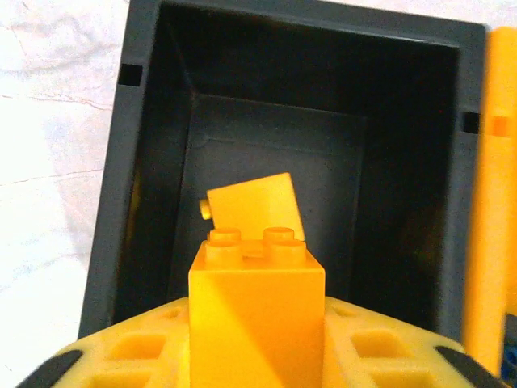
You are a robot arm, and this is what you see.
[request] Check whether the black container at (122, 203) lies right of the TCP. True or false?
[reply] false
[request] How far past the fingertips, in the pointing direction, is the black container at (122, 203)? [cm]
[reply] 2 cm
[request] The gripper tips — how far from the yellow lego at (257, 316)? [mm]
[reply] 19 mm
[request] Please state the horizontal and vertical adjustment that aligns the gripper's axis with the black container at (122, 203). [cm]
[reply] 4 cm to the left, 3 cm up
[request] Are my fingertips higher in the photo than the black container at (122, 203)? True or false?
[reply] false
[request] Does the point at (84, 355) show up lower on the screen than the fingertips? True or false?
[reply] true
